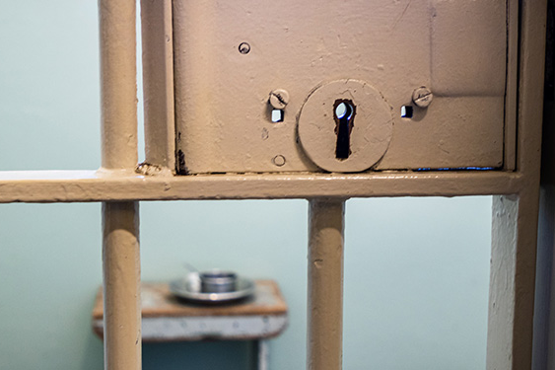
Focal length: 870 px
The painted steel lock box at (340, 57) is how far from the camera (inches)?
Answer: 22.1 in.
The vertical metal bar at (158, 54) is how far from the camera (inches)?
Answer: 21.7 in.
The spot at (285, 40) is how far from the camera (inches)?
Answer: 21.9 in.
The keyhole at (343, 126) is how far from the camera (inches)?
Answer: 22.2 in.
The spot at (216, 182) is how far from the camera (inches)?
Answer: 21.7 in.
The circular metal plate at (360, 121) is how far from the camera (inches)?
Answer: 22.2 in.
